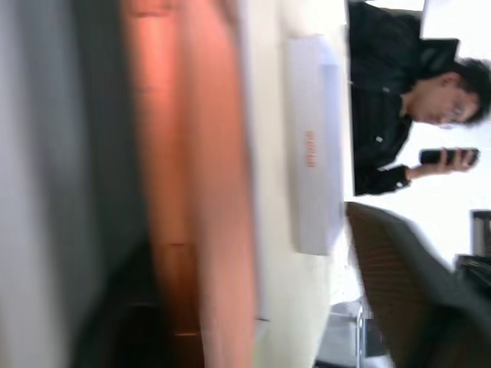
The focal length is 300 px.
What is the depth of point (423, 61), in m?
0.95
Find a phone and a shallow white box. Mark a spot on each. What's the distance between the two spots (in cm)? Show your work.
Phone: pixel (430, 157), depth ~ 95.0 cm
Shallow white box: pixel (312, 63), depth ~ 23.3 cm
Gap across the image ~ 53.6 cm
Depth gap = 95.0 - 23.3 = 71.7 cm
Straight-line distance = sqrt(gap across the image**2 + depth gap**2) = sqrt(53.6**2 + 71.7**2) = 89.5 cm
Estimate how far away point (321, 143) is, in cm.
23.9
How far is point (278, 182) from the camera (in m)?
0.22
